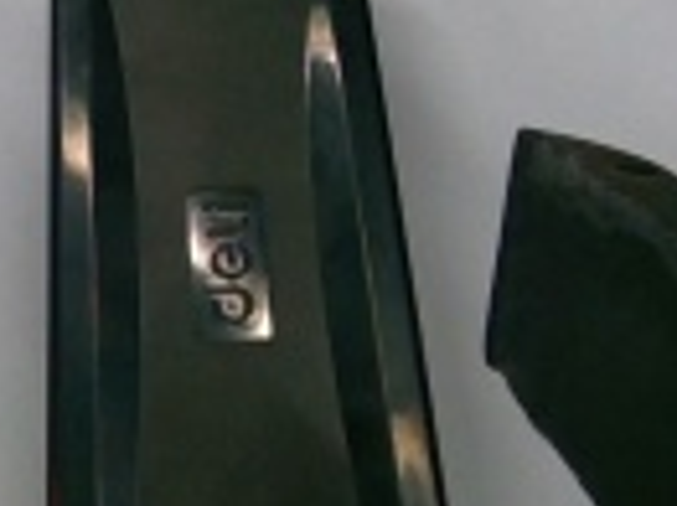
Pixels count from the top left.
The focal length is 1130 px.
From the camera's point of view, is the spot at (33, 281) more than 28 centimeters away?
no

